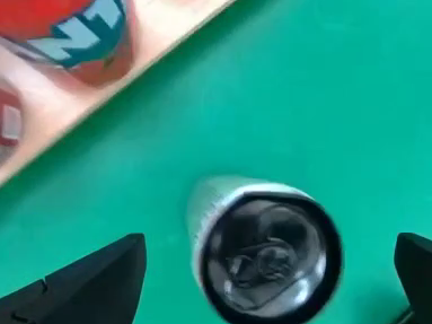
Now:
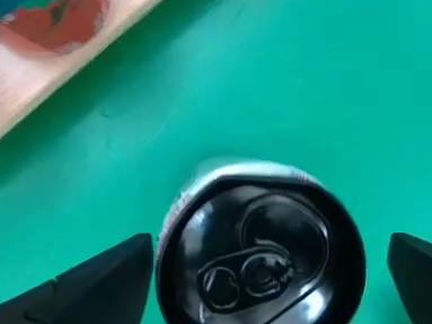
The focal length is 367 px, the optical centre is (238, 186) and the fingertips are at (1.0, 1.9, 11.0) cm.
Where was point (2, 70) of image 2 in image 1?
[45, 99]
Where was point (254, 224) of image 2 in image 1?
[266, 226]
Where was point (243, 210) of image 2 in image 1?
[259, 216]
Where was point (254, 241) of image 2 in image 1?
[267, 238]
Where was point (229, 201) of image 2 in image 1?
[249, 210]
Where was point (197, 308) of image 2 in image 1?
[224, 284]
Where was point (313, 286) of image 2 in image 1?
[303, 274]
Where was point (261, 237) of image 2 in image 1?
[271, 236]
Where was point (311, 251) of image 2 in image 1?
[304, 248]
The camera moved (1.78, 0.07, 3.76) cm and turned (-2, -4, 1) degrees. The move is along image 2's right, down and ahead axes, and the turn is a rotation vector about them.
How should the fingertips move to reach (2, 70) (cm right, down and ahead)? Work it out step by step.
Match in image 1: (45, 99)
Lens distortion: small
Corrected for the turn = (45, 99) rotated by (2, 4, -1) degrees = (74, 92)
Parallax in x = 74 − 2 = 72 px
Pixels from centre = 74 − 238 = -164 px
Depth = (focal length × move right − pixels from centre × move ahead) / parallax = (367 × 1.78 − (-164) × 3.76) / 72 = (653.26 − (-616.64)) / 72 = 1269.9 / 72 = 17.6 cm
Right of the camera = (x − centre x) × depth / focal length = (2 − 238) × 17.6 / 367 = -11.3 cm
Down from the camera = (y − centre y) × depth / focal length = (70 − 186) × 17.6 / 367 = -5.6 cm
Offset = (right, down, depth) − fingertips = (-11.3, -5.6, 17.6) − (1.0, 1.9, 11.0) = (-12.3, -7.5, 6.6) cm
Is that point where the fingertips would close? no
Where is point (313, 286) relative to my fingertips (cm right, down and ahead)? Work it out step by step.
Match in image 1: (303, 274)
Lens distortion: small
Corrected for the turn = (303, 274) rotated by (2, 4, -1) degrees = (331, 260)
Parallax in y = 260 − 286 = -26 px
Pixels from centre = 260 − 186 = 74 px
Depth = (focal length × move down − pixels from centre × move ahead) / parallax = (367 × 0.07 − 74 × 3.76) / (-26) = (25.69 − 278.24) / (-26) = -252.55 / (-26) = 9.7 cm
Right of the camera = (x − centre x) × depth / focal length = (313 − 238) × 9.7 / 367 = 2.0 cm
Down from the camera = (y − centre y) × depth / focal length = (286 − 186) × 9.7 / 367 = 2.6 cm
Offset = (right, down, depth) − fingertips = (2.0, 2.6, 9.7) − (1.0, 1.9, 11.0) = (1.0, 0.7, -1.3) cm
Is that point where the fingertips would close? yes
